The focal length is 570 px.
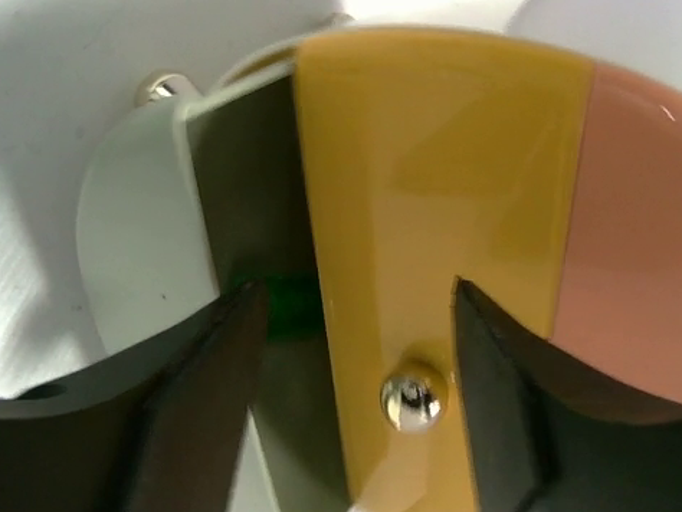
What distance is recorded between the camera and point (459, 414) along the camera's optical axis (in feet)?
0.647

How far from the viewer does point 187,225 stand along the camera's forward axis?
0.155 metres

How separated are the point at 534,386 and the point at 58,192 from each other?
0.194 metres

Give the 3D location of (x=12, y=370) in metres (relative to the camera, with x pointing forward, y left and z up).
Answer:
(0.217, 0.121, -0.042)

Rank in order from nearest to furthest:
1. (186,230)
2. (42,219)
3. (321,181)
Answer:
(186,230), (321,181), (42,219)

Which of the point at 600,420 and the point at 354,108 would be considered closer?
the point at 600,420

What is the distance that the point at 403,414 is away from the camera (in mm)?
194

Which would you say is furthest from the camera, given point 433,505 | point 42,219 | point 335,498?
point 335,498

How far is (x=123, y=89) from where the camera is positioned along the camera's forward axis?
0.739 ft

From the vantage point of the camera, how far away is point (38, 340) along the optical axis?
0.223 metres

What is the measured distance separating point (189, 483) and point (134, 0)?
19.2cm

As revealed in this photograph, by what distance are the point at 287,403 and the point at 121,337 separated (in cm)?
6.8

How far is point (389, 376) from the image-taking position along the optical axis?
0.202 m

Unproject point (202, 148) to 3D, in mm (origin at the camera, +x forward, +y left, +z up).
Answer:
(146, 35, 28)

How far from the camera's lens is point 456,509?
22.9cm

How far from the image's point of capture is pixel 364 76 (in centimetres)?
15.1

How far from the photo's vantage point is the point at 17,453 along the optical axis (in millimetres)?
52

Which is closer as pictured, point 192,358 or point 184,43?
point 192,358

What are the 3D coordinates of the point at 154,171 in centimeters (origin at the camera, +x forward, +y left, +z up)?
(15.2, 4.9, 2.2)

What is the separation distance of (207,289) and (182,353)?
70 millimetres

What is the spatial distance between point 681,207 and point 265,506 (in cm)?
19.0

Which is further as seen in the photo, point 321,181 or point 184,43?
point 184,43

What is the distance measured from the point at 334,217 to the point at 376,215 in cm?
1.6
